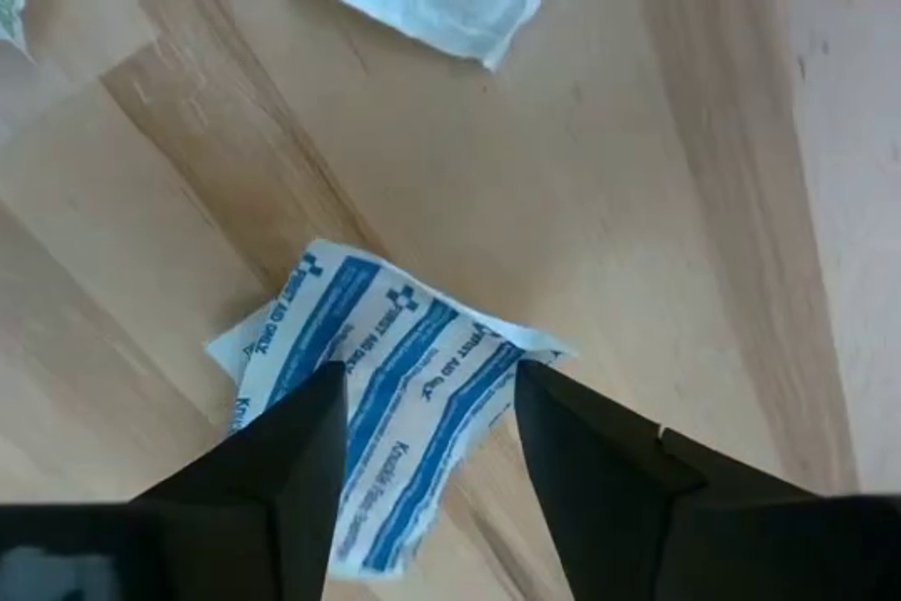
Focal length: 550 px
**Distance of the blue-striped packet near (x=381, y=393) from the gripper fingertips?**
13 millimeters

